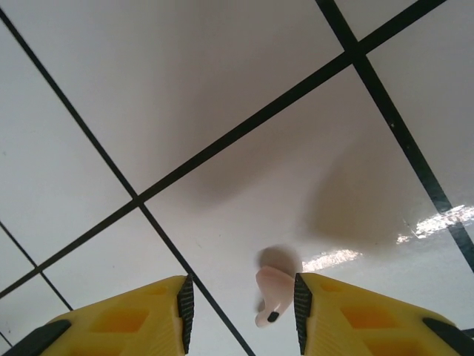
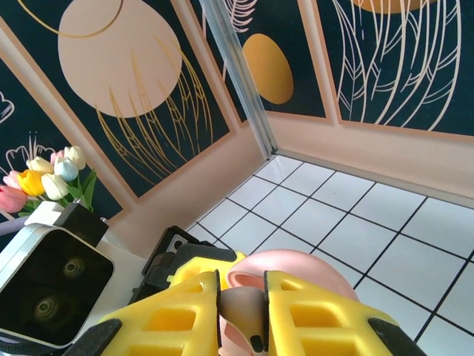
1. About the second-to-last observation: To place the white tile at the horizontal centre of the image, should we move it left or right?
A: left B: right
B: right
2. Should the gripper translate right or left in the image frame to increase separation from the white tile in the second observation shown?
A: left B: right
A: left
